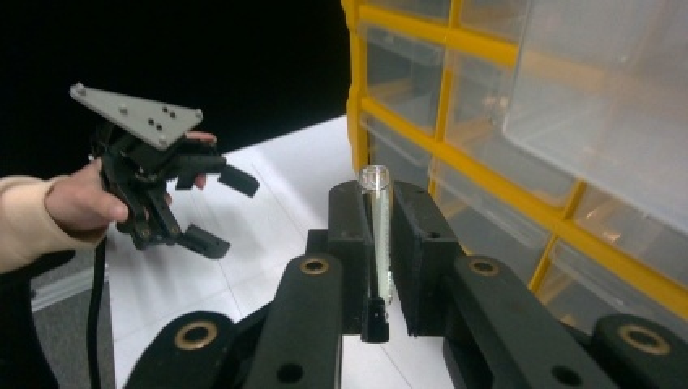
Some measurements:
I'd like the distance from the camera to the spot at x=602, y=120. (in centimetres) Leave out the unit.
10.4
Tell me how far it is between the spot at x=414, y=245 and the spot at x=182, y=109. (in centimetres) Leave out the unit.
28.2
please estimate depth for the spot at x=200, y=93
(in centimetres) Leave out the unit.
107.5
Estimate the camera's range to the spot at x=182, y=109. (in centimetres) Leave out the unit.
30.0
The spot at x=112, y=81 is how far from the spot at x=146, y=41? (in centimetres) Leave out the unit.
14.5
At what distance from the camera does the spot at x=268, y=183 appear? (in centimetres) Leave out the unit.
47.5
